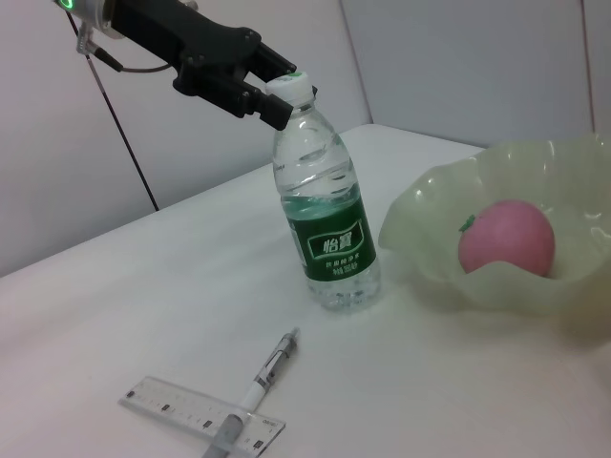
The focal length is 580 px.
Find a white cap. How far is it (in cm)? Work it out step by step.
Pixel: (288, 86)
Opposite edges: (284, 76), (296, 108)
Apparent span = sqrt((296 - 284)^2 + (108 - 76)^2) = 34 px
Actual span: about 2.3 cm
Distance from the camera = focal length * actual span / apparent span = 580 * 2.3 / 34 = 39.2 cm
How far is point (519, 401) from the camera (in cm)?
32.7
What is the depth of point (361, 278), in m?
0.438
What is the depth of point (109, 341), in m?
0.520
